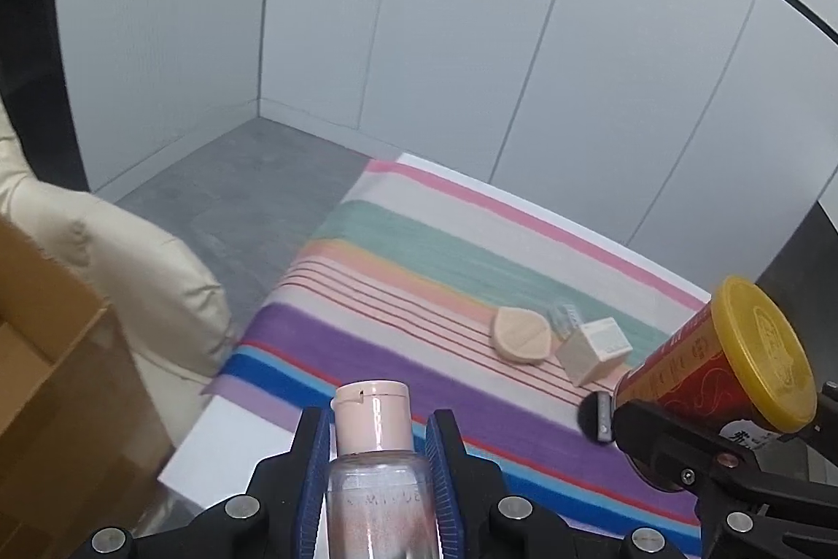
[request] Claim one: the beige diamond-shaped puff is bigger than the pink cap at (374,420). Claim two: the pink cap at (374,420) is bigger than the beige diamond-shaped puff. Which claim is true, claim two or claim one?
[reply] Claim one.
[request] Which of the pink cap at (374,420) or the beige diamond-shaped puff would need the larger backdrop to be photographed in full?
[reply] The beige diamond-shaped puff.
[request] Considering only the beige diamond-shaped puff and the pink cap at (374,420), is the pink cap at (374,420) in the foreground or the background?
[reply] The foreground.
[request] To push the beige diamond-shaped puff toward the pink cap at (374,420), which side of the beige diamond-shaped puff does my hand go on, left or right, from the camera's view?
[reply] Right.
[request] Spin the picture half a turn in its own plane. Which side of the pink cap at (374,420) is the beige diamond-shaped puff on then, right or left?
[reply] Left.
